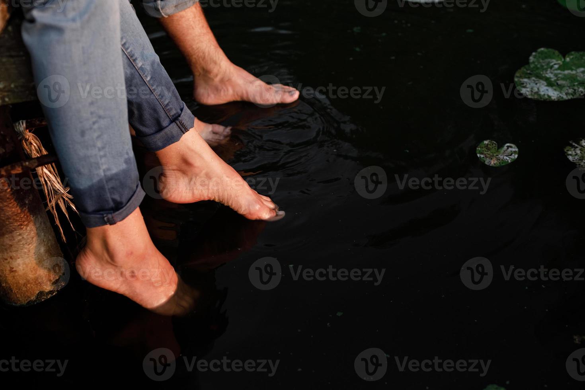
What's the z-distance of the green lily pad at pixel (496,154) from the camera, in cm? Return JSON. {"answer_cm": 172.6}
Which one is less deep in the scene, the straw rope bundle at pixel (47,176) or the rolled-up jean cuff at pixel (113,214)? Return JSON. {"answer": "rolled-up jean cuff"}
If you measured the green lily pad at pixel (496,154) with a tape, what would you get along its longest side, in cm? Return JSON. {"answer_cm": 9.8}
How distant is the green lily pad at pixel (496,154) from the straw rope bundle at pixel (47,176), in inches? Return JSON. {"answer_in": 39.4}
